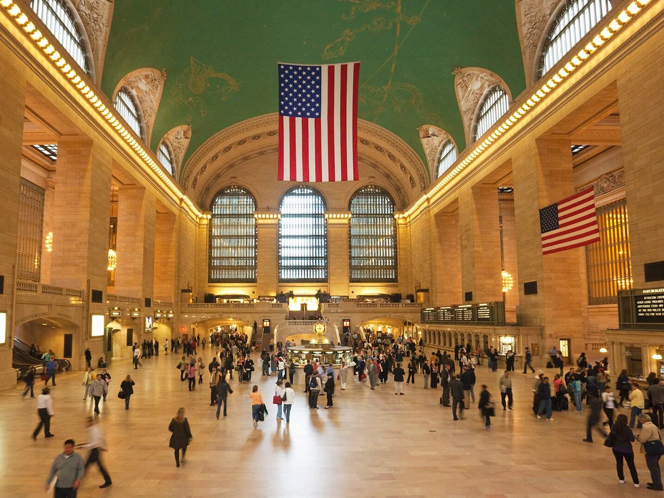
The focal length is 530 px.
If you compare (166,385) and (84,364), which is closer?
(166,385)

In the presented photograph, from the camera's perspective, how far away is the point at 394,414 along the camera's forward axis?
40.6 ft

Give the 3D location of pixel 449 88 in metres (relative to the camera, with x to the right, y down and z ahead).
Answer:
(6.58, -9.02, 30.28)

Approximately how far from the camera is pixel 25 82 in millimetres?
16689

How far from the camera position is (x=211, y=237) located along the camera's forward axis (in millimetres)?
47666

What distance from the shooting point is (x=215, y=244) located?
4769 centimetres

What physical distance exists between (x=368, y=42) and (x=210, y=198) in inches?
942

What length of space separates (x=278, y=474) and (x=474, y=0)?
22.2 m

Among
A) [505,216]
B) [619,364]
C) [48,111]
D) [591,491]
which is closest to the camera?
[591,491]

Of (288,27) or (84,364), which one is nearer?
(84,364)

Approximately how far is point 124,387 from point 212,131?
28.3 meters

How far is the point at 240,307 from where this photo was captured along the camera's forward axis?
40.0 metres

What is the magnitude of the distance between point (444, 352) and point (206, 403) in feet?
62.9

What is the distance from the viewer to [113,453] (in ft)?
27.2

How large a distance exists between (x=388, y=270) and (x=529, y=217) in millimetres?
24977

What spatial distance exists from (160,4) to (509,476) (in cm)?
2256

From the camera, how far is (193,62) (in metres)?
27.8

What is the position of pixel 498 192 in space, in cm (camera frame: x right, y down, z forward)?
(1196, -411, 3908)

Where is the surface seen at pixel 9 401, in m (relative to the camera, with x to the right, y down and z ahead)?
(-8.40, 3.99, 13.25)

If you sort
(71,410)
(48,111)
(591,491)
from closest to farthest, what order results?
(591,491), (71,410), (48,111)

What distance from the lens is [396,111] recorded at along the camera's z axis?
35.7 meters

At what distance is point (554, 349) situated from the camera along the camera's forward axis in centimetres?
2142

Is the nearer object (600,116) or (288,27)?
(600,116)
